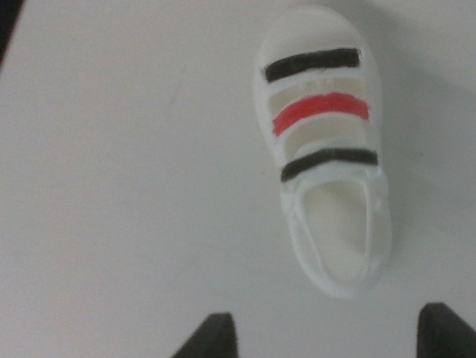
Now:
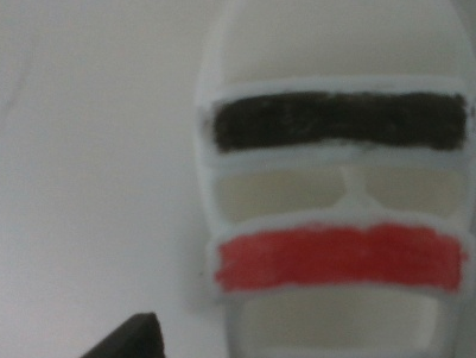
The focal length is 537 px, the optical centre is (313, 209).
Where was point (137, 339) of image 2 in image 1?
on the gripper
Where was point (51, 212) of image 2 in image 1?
[180, 160]
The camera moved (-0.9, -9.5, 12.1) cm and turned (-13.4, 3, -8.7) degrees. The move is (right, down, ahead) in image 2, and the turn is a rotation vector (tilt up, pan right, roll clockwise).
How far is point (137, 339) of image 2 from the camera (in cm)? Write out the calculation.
Match in image 1: it moves with the camera, so can't triangulate
Depth ~ 10.3 cm
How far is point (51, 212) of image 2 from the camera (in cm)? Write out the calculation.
Match in image 1: (180, 160)
Lens distortion: small
Without the rotation = (180, 160) rotated by (13.4, -3, 8.7) degrees = (161, 3)
Parallax in y = 3 - 212 = -209 px
Pixels from centre = 3 - 209 = -206 px
Depth = (focal length * move down - pixels from centre * move ahead) / parallax = (537 * (-9.5) - (-206) * 12.1) / (-209) = (-5101.5 - (-2492.6)) / (-209) = -2608.9 / (-209) = 12.5 cm
